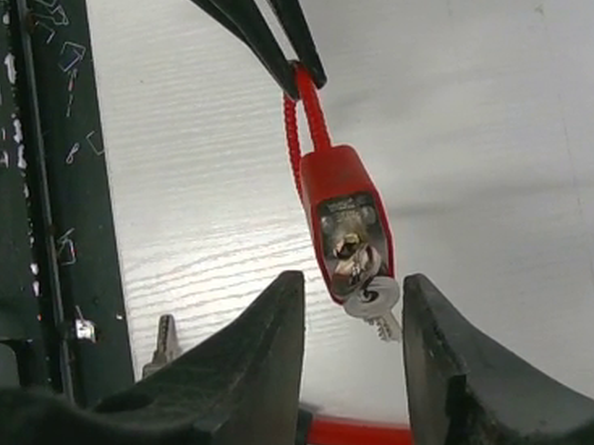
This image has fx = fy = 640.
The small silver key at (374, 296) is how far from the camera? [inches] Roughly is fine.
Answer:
Maybe 6 inches.
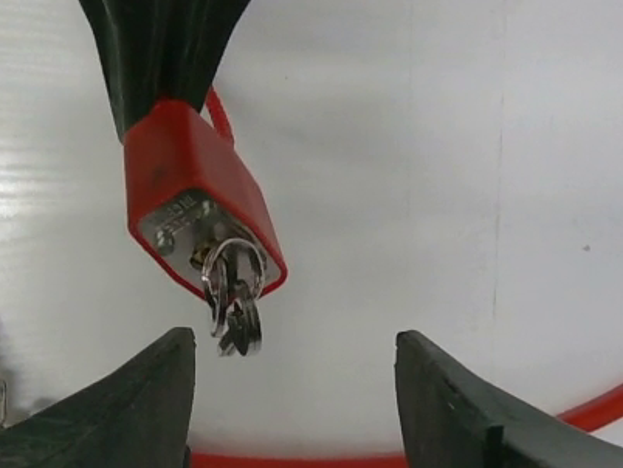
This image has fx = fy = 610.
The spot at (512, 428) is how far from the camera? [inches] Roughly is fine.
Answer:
Maybe 3 inches.
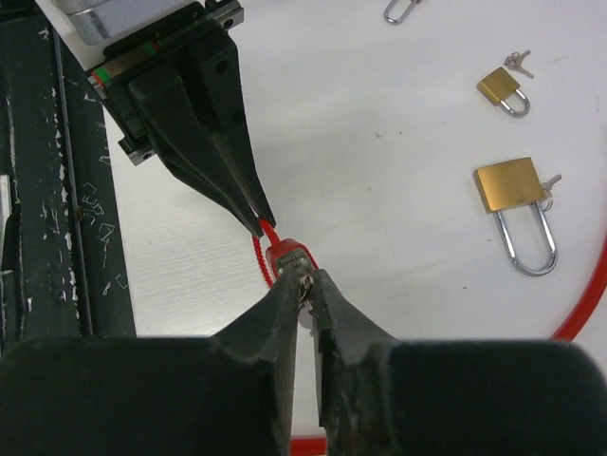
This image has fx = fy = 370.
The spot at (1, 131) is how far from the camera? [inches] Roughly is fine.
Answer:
Maybe 14 inches.
